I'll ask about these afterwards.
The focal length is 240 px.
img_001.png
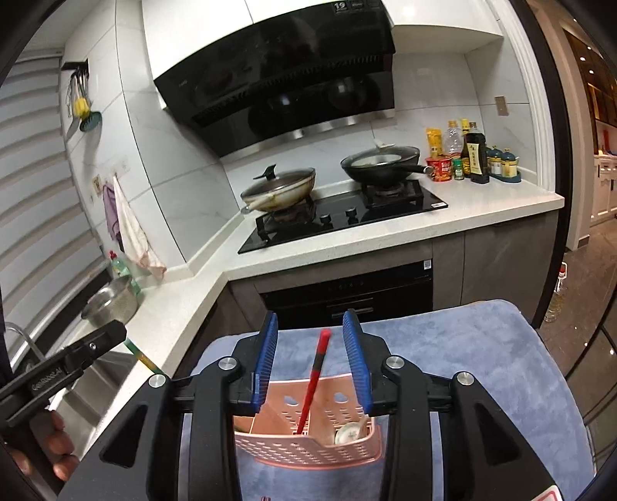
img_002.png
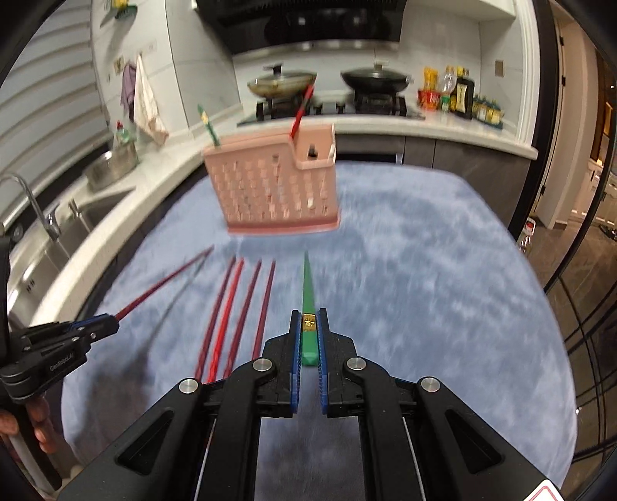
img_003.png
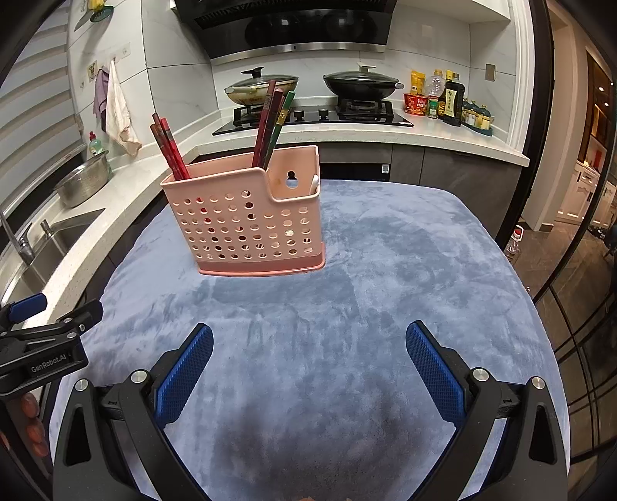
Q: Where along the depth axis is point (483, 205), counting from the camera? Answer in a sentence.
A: Point (483, 205) appears at a camera distance of 0.815 m.
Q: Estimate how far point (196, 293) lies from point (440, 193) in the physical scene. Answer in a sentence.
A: The distance separating point (440, 193) and point (196, 293) is roughly 0.510 m.
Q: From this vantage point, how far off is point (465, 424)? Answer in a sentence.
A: Measured from the camera, point (465, 424) is 0.042 m away.
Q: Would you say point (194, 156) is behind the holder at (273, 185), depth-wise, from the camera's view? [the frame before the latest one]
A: yep
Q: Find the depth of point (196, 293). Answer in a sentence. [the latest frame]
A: The depth at point (196, 293) is 0.293 m.
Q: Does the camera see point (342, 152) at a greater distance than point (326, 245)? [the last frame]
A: yep
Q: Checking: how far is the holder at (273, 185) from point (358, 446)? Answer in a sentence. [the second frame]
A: A string stretched from the holder at (273, 185) to point (358, 446) would measure 0.313 m.
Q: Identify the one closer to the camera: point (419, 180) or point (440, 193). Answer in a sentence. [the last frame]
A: Between point (440, 193) and point (419, 180), the nearer to the camera turns out to be point (440, 193).
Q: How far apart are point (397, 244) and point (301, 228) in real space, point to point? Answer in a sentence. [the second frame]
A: The direct distance between point (397, 244) and point (301, 228) works out to 0.141 m.
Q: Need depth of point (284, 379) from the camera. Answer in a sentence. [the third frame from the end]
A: From where the picture was taken, point (284, 379) is about 0.392 m away.
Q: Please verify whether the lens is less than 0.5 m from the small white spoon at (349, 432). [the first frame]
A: yep
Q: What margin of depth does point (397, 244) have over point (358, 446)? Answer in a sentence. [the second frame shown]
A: The range offset of point (397, 244) beyond point (358, 446) is 0.159 m.
